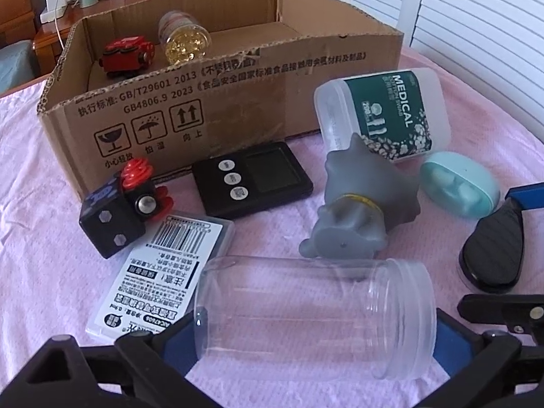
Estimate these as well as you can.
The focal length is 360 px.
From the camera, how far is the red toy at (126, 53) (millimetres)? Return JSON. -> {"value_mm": 284}
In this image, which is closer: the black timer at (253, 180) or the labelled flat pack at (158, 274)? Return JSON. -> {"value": "labelled flat pack"}
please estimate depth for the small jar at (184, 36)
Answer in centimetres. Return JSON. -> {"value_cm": 29.6}
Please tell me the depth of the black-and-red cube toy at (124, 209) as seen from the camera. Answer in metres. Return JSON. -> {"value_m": 0.170}
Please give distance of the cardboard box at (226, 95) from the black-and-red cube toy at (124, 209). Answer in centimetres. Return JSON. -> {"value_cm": 9.3}
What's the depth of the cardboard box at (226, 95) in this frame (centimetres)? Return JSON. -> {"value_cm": 21.0}
